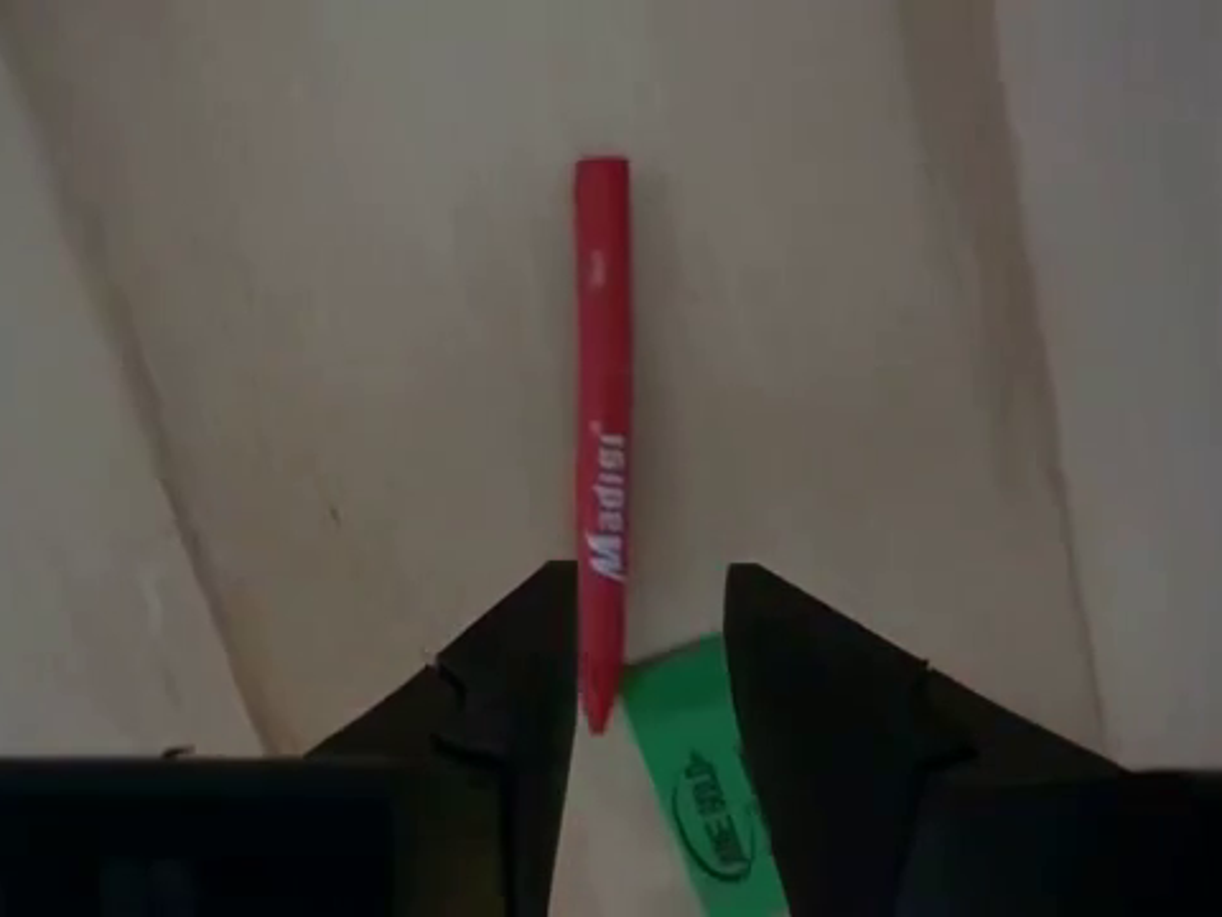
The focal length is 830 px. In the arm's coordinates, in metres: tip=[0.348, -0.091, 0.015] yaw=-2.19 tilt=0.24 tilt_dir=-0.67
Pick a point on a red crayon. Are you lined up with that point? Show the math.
Red crayon: at (602, 434)
Spot straight below the gripper: (653, 565)
Error right in the picture ≈ -0.008 m
Error up in the picture ≈ 0.022 m
Picture right, in the arm's axes = (cos(yaw), sin(yaw)) = (cos(-2.19), sin(-2.19)) = (-0.580, -0.814)
Picture up, in the arm's axes = (-sin(yaw), cos(yaw)) = (0.814, -0.580)
Move = error right * picture right + error up * picture up = -0.008 * (-0.580, -0.814) + 0.022 * (0.814, -0.580) = (0.023, -0.006) m
New position = tip + move = (0.348, -0.091) + (0.023, -0.006) = (0.371, -0.097) m
Length of the move = sqrt(0.023^2 + (-0.006)^2) = 0.024 m
Lined up (within 0.02 m)? 0.024 >= 0.02, so no
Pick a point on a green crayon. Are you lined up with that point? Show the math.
Green crayon: at (696, 775)
Spot straight below the gripper: (653, 565)
Error right in the picture ≈ 0.008 m
Error up in the picture ≈ -0.036 m
Picture right, in the arm's axes = (cos(yaw), sin(yaw)) = (cos(-2.19), sin(-2.19)) = (-0.580, -0.814)
Picture up, in the arm's axes = (-sin(yaw), cos(yaw)) = (0.814, -0.580)
Move = error right * picture right + error up * picture up = 0.008 * (-0.580, -0.814) + (-0.036) * (0.814, -0.580) = (-0.034, 0.014) m
New position = tip + move = (0.348, -0.091) + (-0.034, 0.014) = (0.314, -0.077) m
Length of the move = sqrt((-0.034)^2 + 0.014^2) = 0.037 m
Lined up (within 0.02 m)? 0.037 >= 0.02, so no
